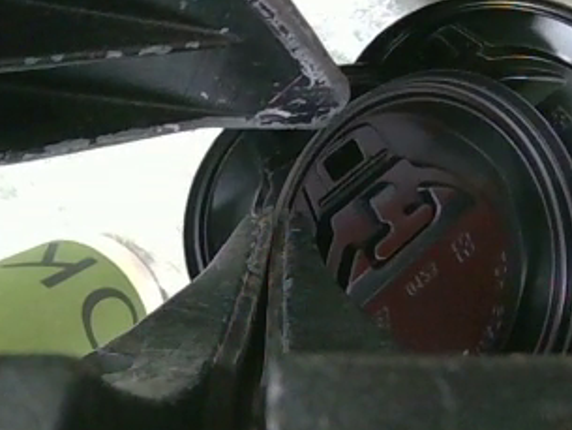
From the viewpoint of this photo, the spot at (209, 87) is 0.14 m away.
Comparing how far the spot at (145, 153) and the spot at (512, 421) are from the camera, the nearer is the spot at (512, 421).
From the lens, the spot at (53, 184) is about 0.30 m away.
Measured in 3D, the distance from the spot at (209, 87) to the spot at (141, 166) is 0.15 m.
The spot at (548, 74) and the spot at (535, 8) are 0.02 m apart.
